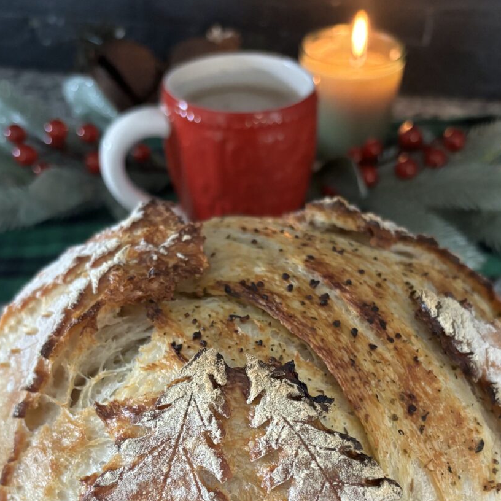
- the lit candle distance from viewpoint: 80.6 cm
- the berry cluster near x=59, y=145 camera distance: 81.0 cm
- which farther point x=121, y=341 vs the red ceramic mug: the red ceramic mug
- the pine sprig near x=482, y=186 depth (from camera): 76.1 cm
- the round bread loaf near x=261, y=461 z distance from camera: 49.9 cm
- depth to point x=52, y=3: 92.2 cm
